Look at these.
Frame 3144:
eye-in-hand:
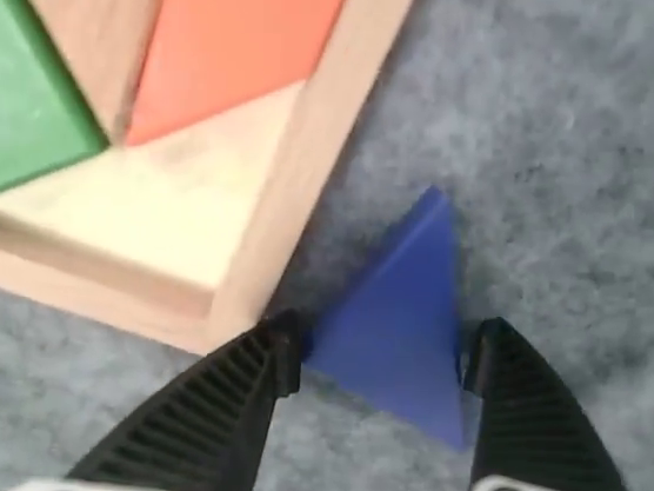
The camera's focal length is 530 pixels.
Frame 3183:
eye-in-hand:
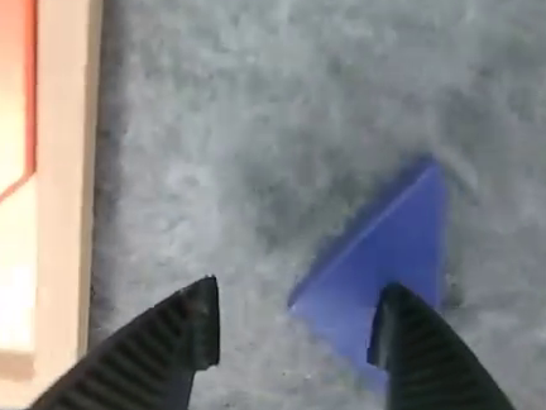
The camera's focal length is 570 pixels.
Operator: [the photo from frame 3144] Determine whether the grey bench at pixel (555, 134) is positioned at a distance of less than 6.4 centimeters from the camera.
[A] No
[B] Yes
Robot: [A] No
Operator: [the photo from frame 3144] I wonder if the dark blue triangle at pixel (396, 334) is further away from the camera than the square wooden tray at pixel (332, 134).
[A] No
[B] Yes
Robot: [B] Yes
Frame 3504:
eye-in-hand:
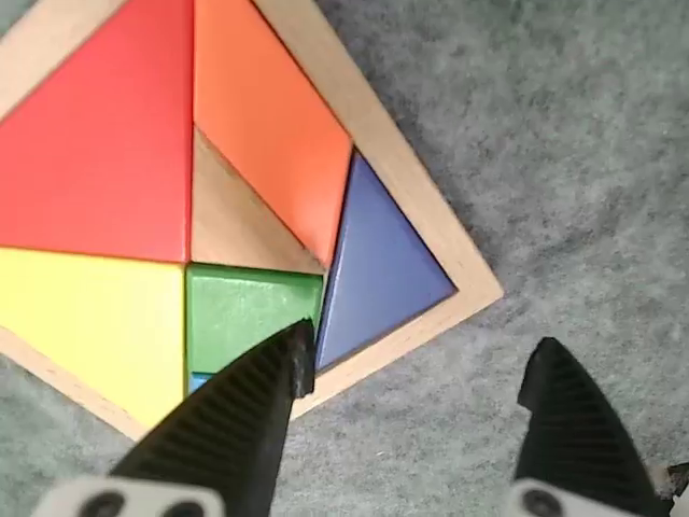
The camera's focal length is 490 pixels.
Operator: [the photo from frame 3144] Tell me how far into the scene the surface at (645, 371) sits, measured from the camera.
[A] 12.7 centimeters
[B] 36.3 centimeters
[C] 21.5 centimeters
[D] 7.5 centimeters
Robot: [A] 12.7 centimeters
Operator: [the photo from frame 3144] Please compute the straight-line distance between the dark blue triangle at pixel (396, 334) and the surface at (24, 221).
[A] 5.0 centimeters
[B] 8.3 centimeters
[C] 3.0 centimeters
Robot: [B] 8.3 centimeters
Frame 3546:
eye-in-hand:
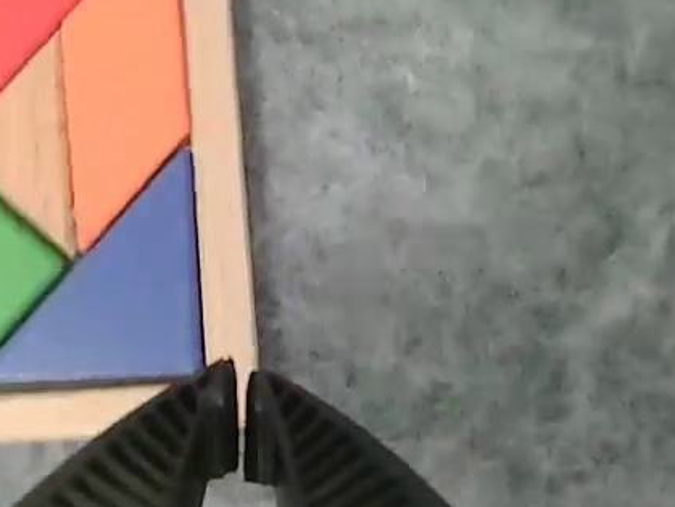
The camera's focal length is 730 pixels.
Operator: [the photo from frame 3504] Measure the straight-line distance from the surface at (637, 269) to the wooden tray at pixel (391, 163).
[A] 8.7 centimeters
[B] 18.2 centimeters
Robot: [A] 8.7 centimeters
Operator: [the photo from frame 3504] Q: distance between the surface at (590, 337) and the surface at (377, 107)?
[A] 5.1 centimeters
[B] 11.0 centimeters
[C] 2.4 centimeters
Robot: [B] 11.0 centimeters
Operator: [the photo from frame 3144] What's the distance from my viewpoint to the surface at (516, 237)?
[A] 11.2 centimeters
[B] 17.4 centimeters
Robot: [A] 11.2 centimeters
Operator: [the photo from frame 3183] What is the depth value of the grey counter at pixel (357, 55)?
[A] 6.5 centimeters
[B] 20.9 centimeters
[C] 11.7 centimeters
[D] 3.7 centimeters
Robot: [C] 11.7 centimeters
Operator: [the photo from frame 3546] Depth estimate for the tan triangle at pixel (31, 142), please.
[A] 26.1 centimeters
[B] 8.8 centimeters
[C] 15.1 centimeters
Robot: [C] 15.1 centimeters
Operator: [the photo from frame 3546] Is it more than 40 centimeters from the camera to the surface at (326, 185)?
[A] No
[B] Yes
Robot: [A] No
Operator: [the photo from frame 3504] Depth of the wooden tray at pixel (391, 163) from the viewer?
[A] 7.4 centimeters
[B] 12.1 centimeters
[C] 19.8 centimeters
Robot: [B] 12.1 centimeters
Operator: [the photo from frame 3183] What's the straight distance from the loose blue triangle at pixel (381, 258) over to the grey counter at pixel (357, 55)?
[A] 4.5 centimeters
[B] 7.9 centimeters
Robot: [A] 4.5 centimeters
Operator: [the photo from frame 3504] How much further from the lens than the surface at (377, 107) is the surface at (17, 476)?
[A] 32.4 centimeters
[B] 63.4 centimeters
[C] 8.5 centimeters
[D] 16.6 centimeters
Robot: [C] 8.5 centimeters
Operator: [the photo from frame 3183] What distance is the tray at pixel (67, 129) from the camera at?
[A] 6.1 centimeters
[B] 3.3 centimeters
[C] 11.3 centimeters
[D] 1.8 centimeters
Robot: [C] 11.3 centimeters
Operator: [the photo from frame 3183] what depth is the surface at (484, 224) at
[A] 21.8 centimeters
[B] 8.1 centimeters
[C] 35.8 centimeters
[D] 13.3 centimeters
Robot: [D] 13.3 centimeters
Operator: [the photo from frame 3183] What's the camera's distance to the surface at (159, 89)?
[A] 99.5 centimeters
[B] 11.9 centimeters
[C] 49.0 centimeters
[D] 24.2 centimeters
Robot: [B] 11.9 centimeters
